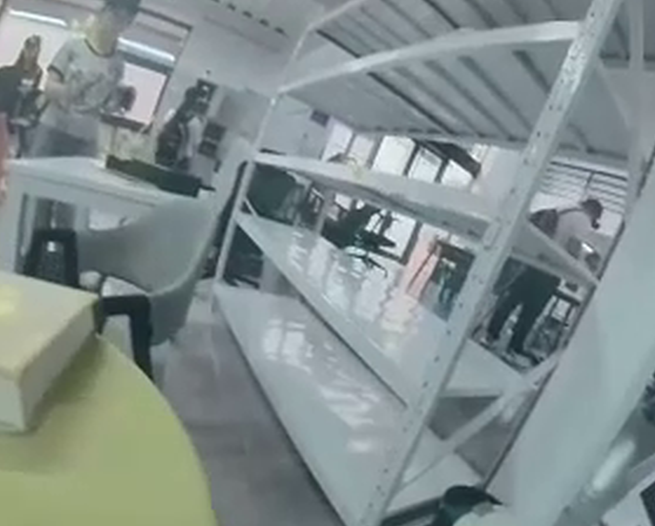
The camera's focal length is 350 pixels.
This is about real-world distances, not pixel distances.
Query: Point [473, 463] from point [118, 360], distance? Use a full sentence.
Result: Going straight from point [473, 463] to point [118, 360] covers 1.31 m.
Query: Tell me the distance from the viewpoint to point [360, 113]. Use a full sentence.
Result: The distance from the camera to point [360, 113] is 2.05 m.
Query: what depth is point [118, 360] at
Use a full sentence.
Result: By my estimate, point [118, 360] is 0.32 m from the camera.
